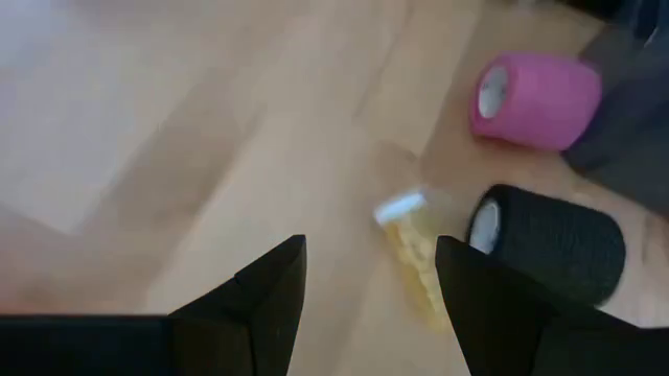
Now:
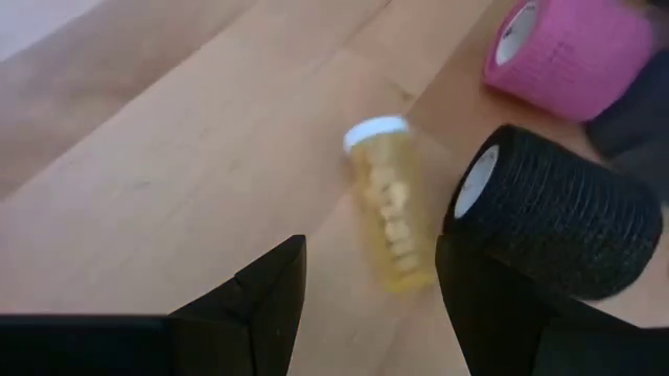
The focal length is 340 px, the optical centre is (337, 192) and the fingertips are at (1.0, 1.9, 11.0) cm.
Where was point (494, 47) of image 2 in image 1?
[476, 99]
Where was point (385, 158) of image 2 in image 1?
[408, 222]
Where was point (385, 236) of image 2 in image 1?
[421, 285]
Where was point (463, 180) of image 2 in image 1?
[472, 223]
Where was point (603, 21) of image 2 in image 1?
[561, 77]
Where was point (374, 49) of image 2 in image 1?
[377, 119]
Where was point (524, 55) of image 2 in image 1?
[503, 113]
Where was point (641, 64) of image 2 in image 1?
[597, 104]
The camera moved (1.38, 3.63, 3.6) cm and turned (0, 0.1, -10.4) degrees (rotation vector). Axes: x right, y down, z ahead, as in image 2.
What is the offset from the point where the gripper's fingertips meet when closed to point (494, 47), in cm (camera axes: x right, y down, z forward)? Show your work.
Match in image 1: (476, 99)
Lens distortion: small
With the camera's turn undone = (476, 99) rotated by (0, -0.1, 10.4) degrees = (490, 126)
Shift in y = 126 - 47 = 79 px
Pixels from centre = 126 - 192 = -66 px
Depth = (focal length * move down - pixels from centre * move ahead) / shift = (340 * 3.63 - (-66) * 3.6) / 79 = (1234.2 - (-237.6)) / 79 = 1471.8 / 79 = 18.6 cm
Right of the camera = (x - centre x) * depth / focal length = (494 - 337) * 18.6 / 340 = 8.6 cm
Down from the camera = (y - centre y) * depth / focal length = (47 - 192) * 18.6 / 340 = -7.9 cm
Offset = (right, down, depth) - fingertips = (8.6, -7.9, 18.6) - (1.0, 1.9, 11.0) = (7.6, -9.8, 7.6) cm
Between the fingers? no
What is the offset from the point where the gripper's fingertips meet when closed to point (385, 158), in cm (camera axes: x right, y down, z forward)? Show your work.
Match in image 1: (408, 222)
Lens distortion: small
With the camera's turn undone = (408, 222) rotated by (0, -0.1, 10.4) degrees = (401, 234)
Shift in y = 234 - 158 = 76 px
Pixels from centre = 234 - 192 = 42 px
Depth = (focal length * move down - pixels from centre * move ahead) / shift = (340 * 3.63 - 42 * 3.6) / 76 = (1234.2 - 151.2) / 76 = 1083 / 76 = 14.2 cm
Right of the camera = (x - centre x) * depth / focal length = (385 - 337) * 14.2 / 340 = 2.0 cm
Down from the camera = (y - centre y) * depth / focal length = (158 - 192) * 14.2 / 340 = -1.4 cm
Offset = (right, down, depth) - fingertips = (2.0, -1.4, 14.2) - (1.0, 1.9, 11.0) = (1.0, -3.3, 3.2) cm
Between the fingers? no
